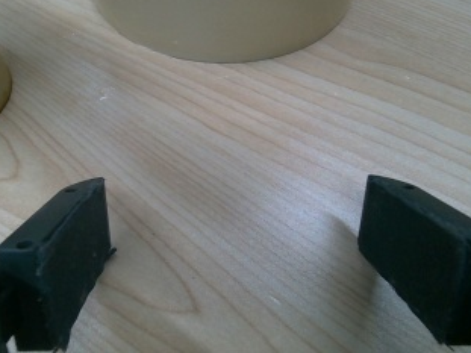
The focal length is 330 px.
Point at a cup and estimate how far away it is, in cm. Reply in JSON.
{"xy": [202, 24], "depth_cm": 12.5}
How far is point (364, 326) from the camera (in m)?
0.090
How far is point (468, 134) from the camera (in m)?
0.122
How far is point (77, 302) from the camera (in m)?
0.069
